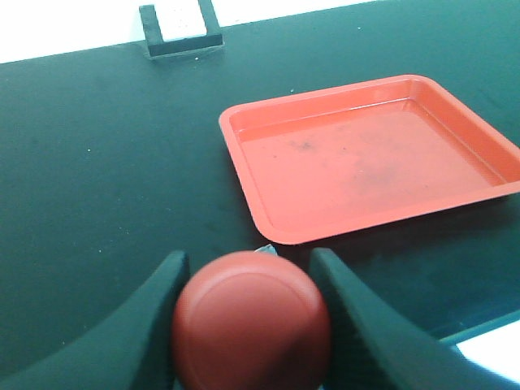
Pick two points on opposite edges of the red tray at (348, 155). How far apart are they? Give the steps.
Physical size ≈ 32.7 cm
Opposite edges: (240, 180), (488, 125)
Size in the image = sqrt((488 - 240)^2 + (180 - 125)^2) = 254 px
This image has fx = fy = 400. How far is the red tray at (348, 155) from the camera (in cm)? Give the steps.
Distance = focal length * physical size / size in the image = 400 * 32.7 / 254 = 51.5 cm
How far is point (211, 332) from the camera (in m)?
0.091
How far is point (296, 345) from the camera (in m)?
0.092
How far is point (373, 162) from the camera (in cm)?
52.5
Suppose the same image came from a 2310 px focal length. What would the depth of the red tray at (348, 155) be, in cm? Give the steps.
Distance = focal length * physical size / size in the image = 2310 * 32.7 / 254 = 297.4 cm
